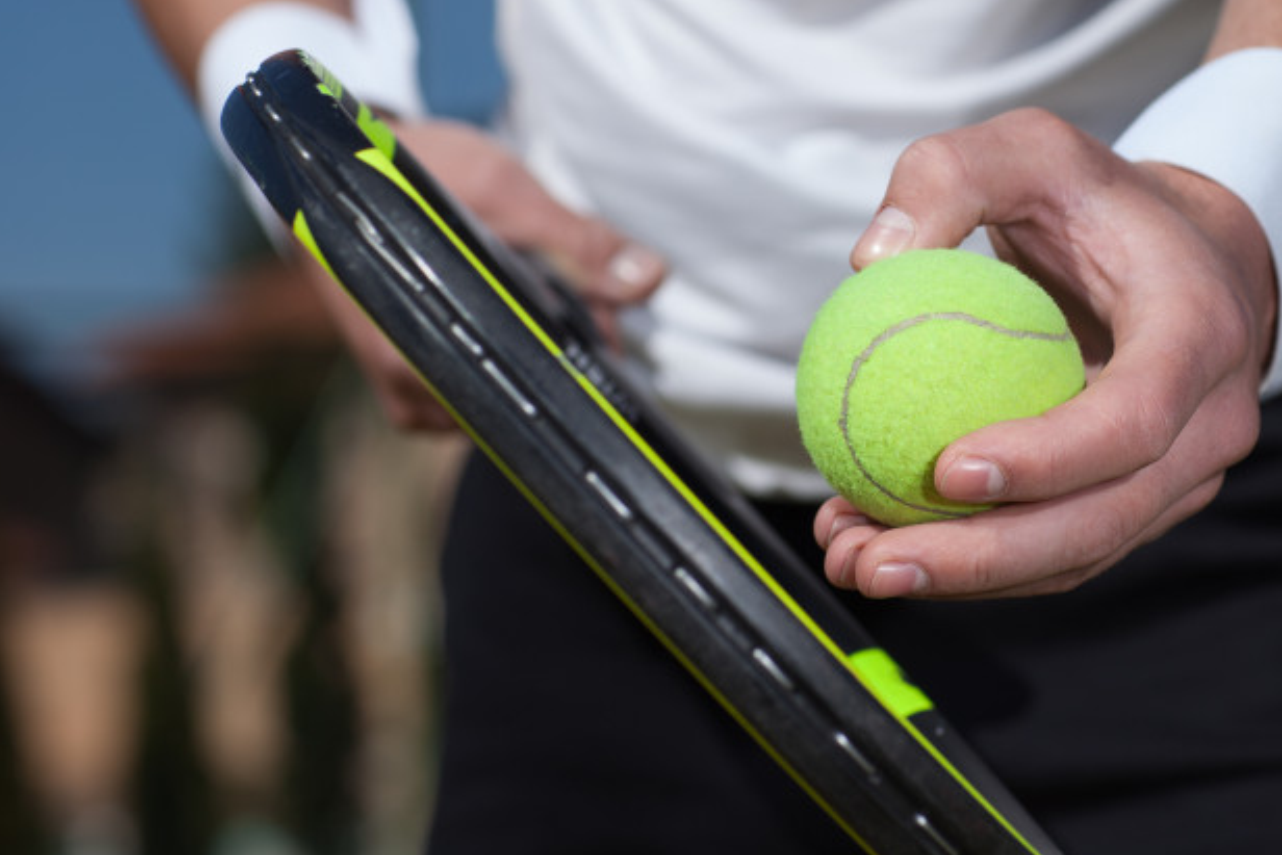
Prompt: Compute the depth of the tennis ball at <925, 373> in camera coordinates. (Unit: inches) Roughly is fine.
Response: The tennis ball at <925, 373> sits about 33 inches away.

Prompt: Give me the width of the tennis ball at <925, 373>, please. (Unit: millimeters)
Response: I'd put it at 68 millimeters.

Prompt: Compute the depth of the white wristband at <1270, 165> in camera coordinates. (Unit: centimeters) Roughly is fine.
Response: Close to 82 centimeters.

